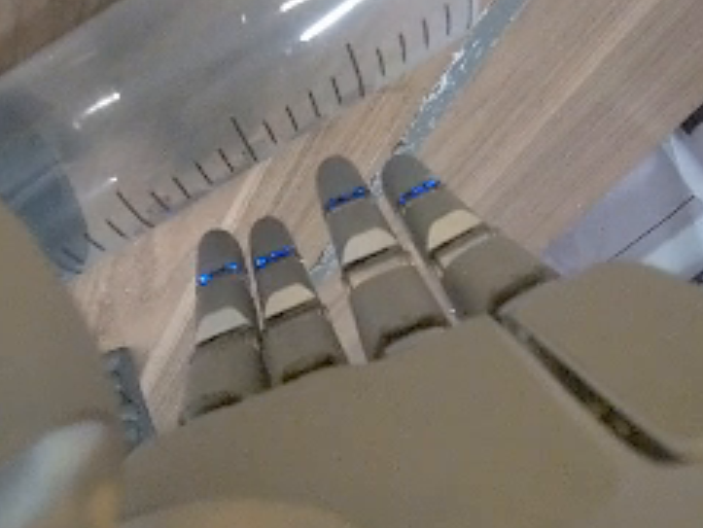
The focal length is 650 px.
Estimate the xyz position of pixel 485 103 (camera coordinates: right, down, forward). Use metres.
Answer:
(0.058, -0.067, 0.296)

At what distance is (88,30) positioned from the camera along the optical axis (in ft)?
0.451

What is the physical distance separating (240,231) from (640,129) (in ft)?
0.916

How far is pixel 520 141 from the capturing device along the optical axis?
350 millimetres

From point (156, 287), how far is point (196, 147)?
14.8 cm

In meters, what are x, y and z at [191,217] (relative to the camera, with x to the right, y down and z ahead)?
(-0.064, -0.017, 0.250)

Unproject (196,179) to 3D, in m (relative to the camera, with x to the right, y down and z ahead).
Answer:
(-0.037, -0.018, 0.150)

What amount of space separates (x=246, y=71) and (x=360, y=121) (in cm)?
12.2

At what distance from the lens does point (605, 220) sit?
50.8 cm

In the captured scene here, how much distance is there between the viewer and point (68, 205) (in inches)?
5.53

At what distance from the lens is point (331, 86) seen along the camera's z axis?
0.481ft

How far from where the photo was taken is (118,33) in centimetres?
13.6

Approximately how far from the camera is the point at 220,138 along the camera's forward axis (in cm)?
14.5

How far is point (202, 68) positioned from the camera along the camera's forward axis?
0.447 feet

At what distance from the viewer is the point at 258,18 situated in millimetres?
135
